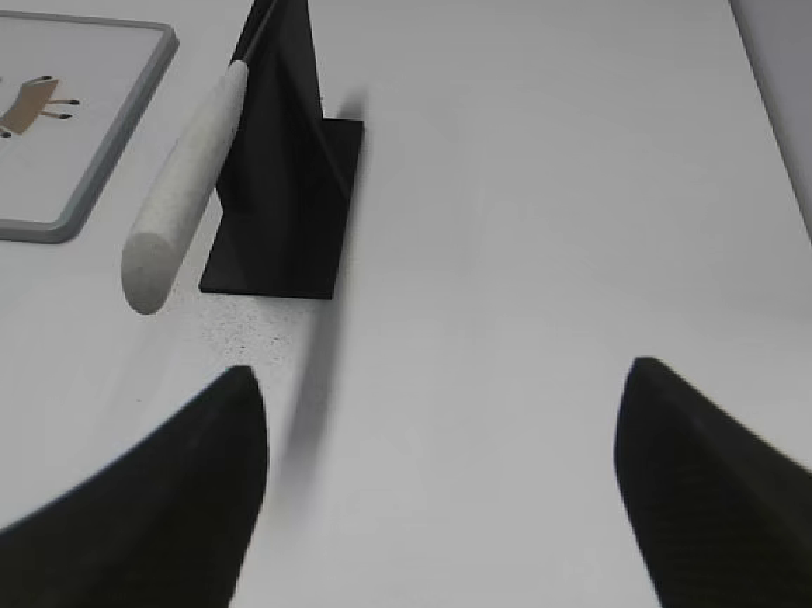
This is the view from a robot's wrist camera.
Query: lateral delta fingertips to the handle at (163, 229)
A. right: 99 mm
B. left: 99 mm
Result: B. left: 99 mm
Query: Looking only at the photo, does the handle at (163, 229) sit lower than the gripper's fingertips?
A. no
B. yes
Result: A. no
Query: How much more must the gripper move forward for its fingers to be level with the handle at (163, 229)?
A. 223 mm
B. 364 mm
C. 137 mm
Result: C. 137 mm
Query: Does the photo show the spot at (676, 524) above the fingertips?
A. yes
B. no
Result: B. no
